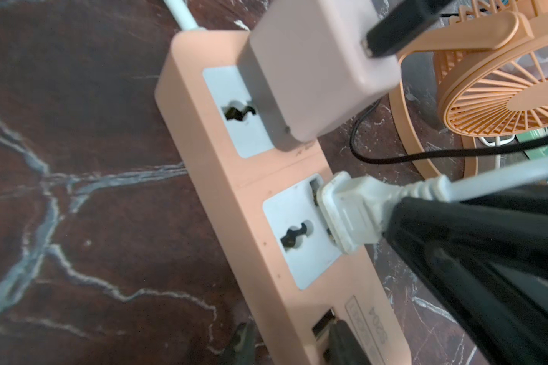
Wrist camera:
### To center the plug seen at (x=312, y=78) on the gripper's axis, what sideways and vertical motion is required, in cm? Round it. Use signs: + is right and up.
1, 8

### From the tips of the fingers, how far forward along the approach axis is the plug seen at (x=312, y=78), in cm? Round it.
2

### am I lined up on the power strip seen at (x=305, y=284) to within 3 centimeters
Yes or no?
yes

